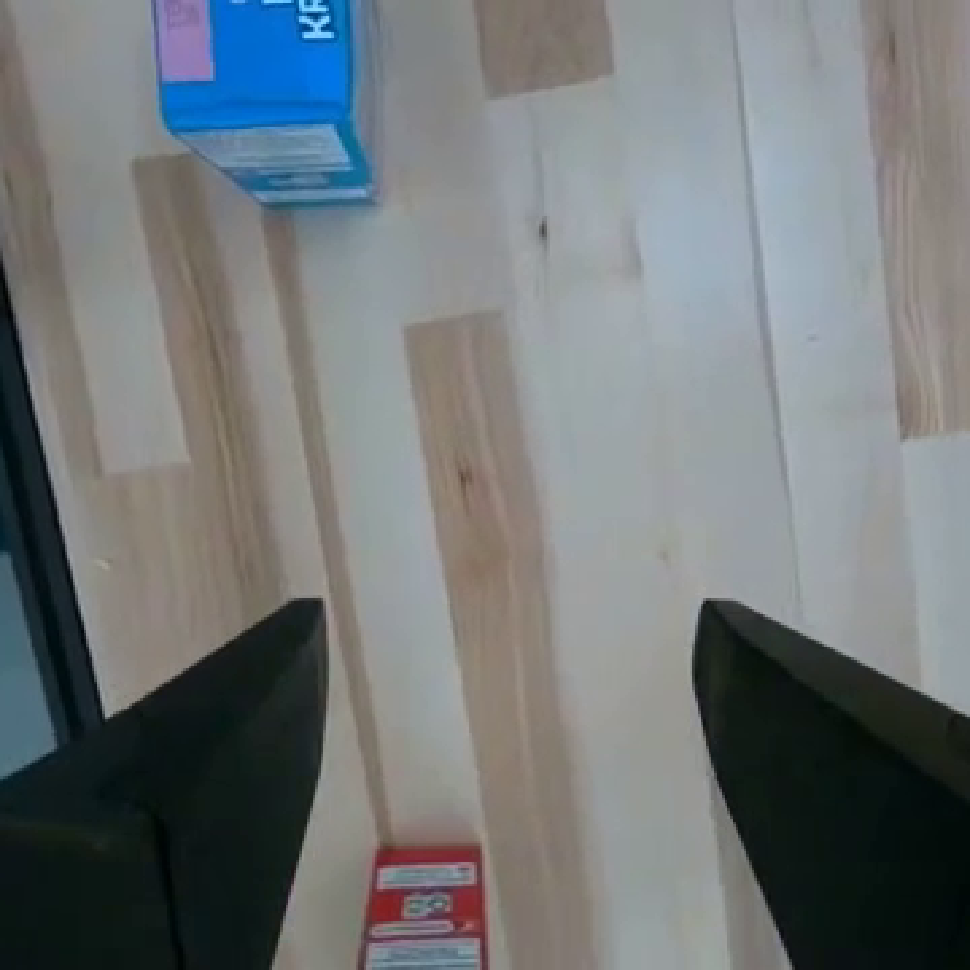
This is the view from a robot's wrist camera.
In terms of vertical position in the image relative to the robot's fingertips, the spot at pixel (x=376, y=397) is further up.
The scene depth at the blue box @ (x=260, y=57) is 19.5 cm.
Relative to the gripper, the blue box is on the left.
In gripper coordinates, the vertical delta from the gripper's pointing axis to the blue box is 7.9 cm up.
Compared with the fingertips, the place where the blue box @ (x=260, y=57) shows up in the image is higher.
